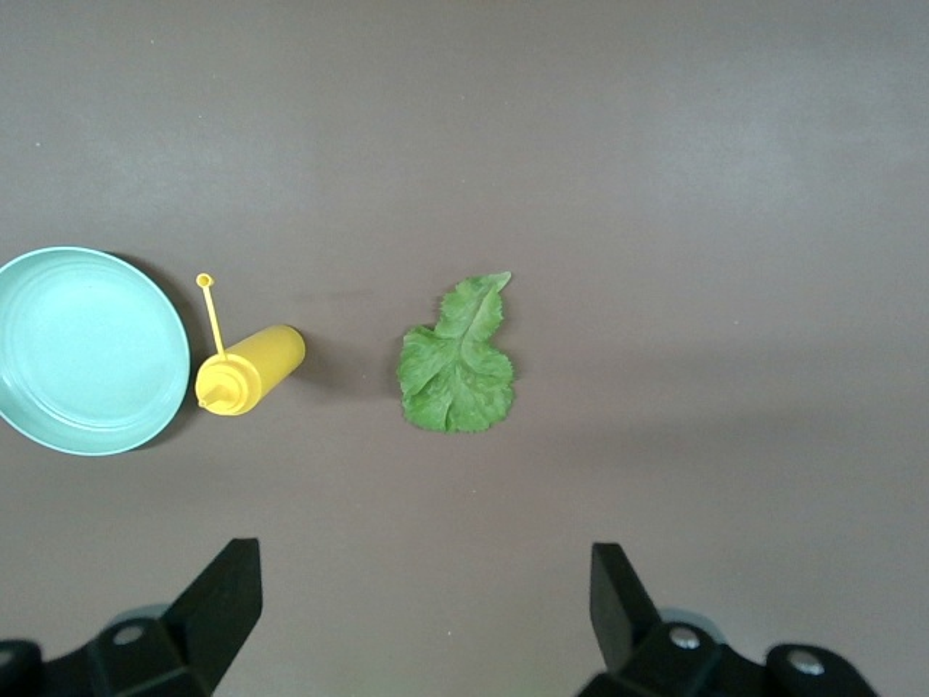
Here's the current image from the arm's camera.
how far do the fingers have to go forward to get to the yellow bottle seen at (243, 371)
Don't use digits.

twenty-five centimetres

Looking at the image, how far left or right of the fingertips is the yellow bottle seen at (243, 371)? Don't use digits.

fifteen centimetres left

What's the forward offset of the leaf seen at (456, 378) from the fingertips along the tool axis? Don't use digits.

thirty-nine centimetres

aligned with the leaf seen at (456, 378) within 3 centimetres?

yep

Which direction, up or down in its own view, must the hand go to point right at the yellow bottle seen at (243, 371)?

up

